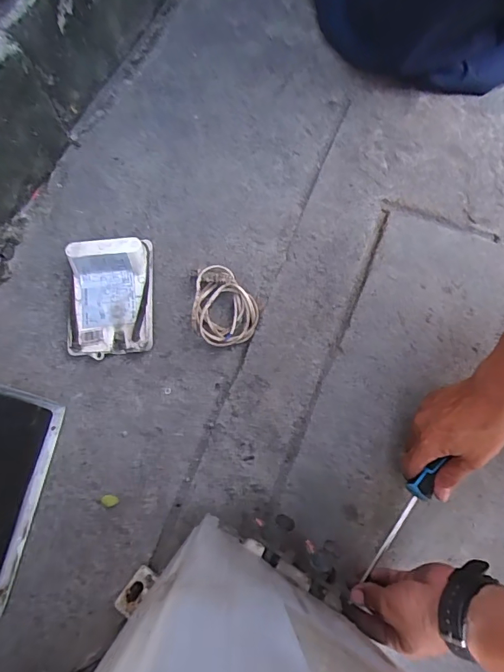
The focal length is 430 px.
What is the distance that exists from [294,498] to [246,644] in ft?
1.164

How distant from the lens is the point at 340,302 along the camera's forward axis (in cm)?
55.2

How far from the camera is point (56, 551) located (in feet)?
1.662

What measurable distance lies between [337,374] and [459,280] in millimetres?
191

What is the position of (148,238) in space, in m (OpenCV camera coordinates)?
(-0.141, -0.133, 0.586)

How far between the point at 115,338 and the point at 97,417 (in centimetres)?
10.4

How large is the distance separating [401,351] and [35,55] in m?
0.564

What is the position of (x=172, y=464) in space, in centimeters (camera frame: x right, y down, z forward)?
(-9.9, 16.0, 53.7)

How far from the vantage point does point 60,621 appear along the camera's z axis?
19.09 inches

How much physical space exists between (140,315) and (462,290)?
0.408 metres

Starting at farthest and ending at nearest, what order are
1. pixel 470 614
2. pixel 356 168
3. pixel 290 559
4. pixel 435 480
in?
pixel 356 168
pixel 435 480
pixel 290 559
pixel 470 614

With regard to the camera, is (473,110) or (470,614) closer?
(470,614)

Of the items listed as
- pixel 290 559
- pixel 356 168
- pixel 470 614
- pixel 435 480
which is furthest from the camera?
pixel 356 168

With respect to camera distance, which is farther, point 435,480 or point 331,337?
point 331,337

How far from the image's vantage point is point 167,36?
682 millimetres

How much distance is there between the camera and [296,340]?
0.554 meters

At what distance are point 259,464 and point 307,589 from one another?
0.524ft

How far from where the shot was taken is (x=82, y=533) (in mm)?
513

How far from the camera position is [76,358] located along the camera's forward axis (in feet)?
1.868

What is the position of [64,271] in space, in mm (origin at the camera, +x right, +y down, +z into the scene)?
(-257, -88, 591)

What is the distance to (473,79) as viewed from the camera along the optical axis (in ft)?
2.023

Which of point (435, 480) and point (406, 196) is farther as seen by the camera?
point (406, 196)

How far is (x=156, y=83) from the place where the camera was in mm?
663
